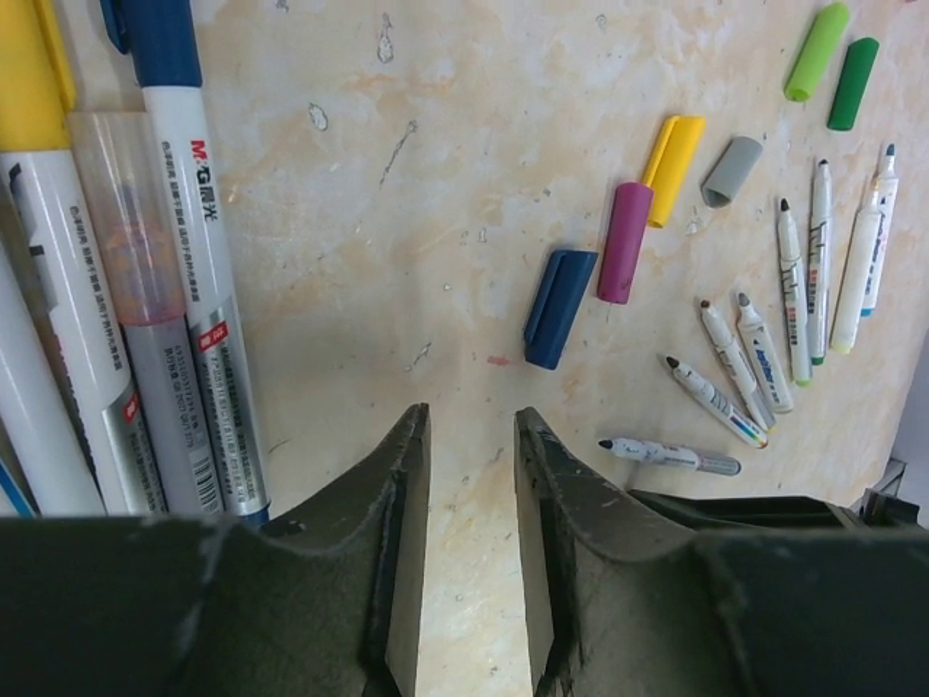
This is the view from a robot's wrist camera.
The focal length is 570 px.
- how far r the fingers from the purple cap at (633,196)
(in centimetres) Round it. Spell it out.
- ten centimetres
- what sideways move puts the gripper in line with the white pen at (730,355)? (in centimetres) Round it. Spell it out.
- right: twelve centimetres
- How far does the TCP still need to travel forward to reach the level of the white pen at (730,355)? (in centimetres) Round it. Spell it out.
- nine centimetres
